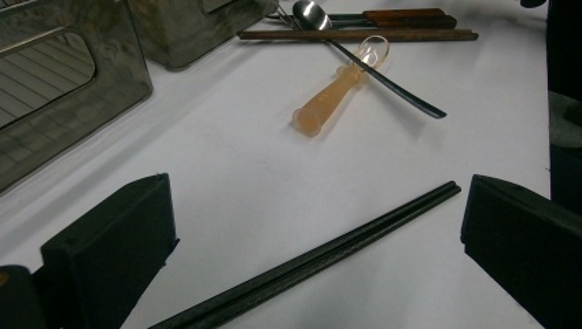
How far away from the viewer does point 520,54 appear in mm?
306

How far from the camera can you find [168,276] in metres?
0.133

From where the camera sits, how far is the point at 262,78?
0.233 meters

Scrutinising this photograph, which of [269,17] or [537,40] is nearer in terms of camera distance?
[269,17]

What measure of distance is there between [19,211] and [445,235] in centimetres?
21.8

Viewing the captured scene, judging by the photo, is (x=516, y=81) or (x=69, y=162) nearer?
(x=69, y=162)

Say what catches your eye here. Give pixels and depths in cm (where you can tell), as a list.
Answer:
- dark-handled metal spoon (385, 76)
- small orange plastic spoon (335, 92): 21.3 cm

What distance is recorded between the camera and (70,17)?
0.460 ft

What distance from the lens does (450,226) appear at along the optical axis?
6.52 inches

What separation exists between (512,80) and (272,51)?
8.74 inches

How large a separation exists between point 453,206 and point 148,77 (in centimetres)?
21.0

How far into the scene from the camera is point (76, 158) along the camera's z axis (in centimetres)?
16.8

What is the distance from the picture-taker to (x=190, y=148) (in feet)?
0.594

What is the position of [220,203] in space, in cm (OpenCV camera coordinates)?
(-3.8, 2.1, 15.9)

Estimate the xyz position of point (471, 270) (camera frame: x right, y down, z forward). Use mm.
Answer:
(92, 54, 151)

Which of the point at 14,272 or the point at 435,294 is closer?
the point at 14,272

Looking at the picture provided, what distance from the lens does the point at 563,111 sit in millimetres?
1140

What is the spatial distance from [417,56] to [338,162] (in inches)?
6.47
